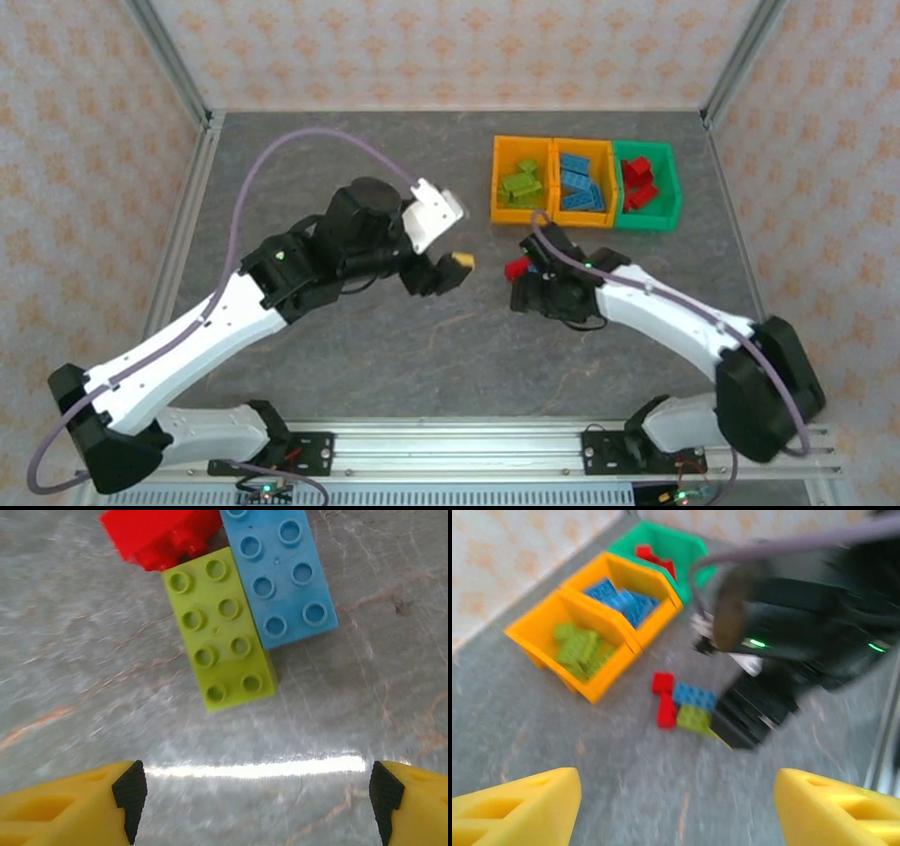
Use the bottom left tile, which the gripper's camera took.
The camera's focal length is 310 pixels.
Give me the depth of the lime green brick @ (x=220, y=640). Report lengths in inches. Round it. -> Seen from the camera, the lime green brick @ (x=220, y=640) lies at a depth of 5 inches.
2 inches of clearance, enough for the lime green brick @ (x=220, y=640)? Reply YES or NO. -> YES
